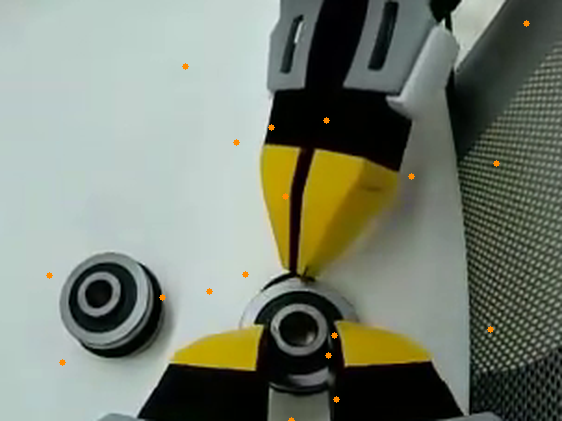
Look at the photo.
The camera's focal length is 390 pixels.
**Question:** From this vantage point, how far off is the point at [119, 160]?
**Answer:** ~21.5 centimetres.

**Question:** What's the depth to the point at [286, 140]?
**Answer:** ~14.2 centimetres.

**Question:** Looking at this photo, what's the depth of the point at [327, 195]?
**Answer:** ~13.3 centimetres.

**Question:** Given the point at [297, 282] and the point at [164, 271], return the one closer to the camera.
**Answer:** The point at [297, 282].

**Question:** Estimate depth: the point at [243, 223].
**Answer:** ~18.3 centimetres.

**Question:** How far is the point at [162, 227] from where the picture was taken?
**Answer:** ~18.5 centimetres.

